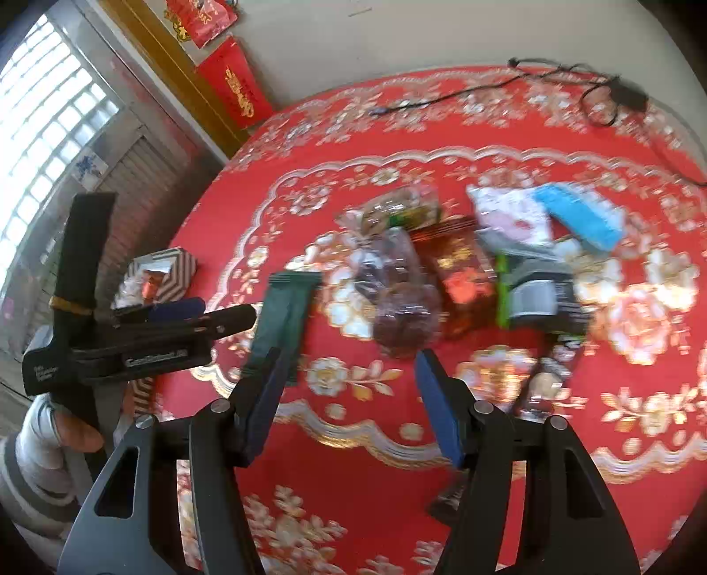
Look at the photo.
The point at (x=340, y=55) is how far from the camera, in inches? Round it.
16 inches

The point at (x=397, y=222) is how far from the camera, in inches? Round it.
6 inches

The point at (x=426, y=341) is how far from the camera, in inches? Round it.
5 inches

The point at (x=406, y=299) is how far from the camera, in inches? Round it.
5 inches

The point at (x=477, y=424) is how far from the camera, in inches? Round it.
3 inches

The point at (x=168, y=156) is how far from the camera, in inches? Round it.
21 inches

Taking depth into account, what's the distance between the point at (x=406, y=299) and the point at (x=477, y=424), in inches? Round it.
3 inches

